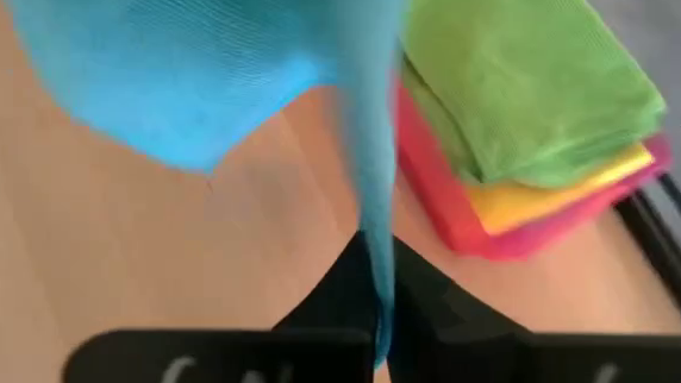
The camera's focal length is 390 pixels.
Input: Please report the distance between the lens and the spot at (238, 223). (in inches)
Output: 10.7 inches
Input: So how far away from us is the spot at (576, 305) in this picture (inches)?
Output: 12.7 inches
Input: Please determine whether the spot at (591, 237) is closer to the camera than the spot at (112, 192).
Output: no
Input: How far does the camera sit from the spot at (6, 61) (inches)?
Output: 10.3 inches
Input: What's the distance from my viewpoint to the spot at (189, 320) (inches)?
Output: 9.7 inches
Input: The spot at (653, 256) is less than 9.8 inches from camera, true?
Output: no
